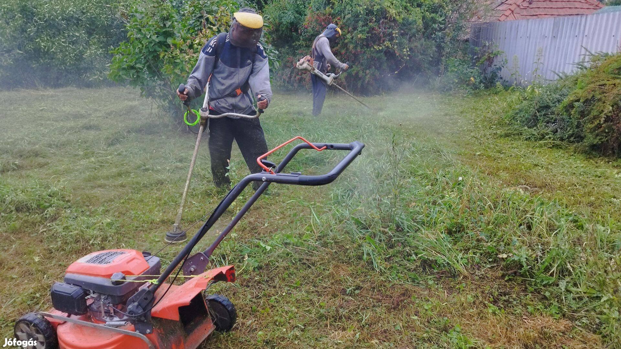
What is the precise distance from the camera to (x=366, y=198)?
4.15 m

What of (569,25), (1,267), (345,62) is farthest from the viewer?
(345,62)

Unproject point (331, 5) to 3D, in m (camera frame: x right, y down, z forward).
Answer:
(0.57, -4.59, 11.75)

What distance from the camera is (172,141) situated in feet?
23.5

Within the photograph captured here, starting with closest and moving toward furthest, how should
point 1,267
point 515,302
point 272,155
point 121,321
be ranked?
point 121,321
point 515,302
point 1,267
point 272,155

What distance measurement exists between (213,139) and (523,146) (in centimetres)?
463

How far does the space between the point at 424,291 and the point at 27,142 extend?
641 centimetres

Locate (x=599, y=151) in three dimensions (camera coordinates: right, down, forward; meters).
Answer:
(3.92, -0.31, 5.88)

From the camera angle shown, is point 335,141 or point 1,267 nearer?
point 1,267

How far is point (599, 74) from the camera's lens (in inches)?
238

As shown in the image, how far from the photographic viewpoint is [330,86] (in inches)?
496

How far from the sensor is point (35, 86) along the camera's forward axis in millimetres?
12266

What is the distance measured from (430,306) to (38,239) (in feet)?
11.4

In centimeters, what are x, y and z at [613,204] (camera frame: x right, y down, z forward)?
(294, 29, 421)

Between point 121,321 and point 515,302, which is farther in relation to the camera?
point 515,302

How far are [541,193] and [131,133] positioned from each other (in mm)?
6367

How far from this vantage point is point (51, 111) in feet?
29.6

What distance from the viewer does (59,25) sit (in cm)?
1240

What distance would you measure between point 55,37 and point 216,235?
11.3 meters

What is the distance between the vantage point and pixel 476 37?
12.9 m

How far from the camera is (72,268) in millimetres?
2572

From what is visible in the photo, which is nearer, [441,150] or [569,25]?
[441,150]

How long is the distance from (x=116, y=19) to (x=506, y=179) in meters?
12.1
